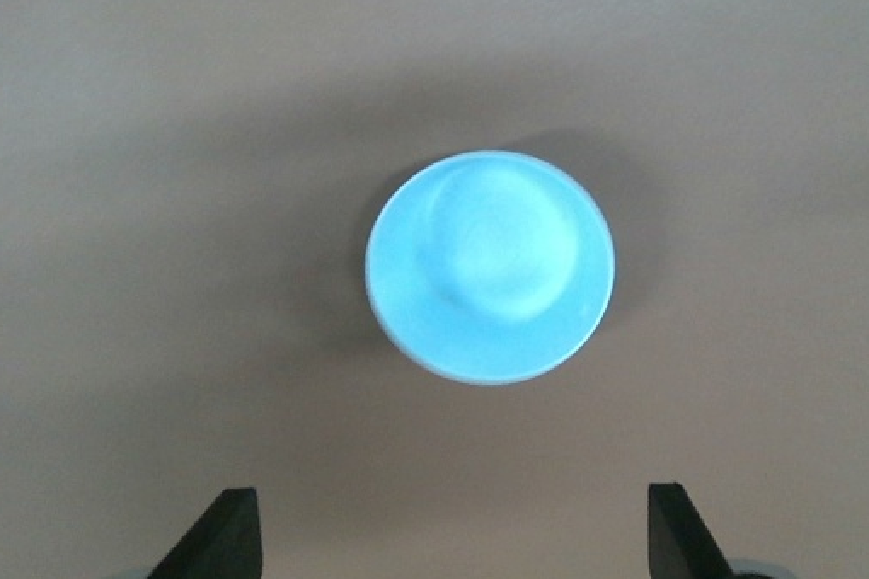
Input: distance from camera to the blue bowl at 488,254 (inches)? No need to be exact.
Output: 14in
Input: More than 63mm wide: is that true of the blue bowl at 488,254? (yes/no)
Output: yes
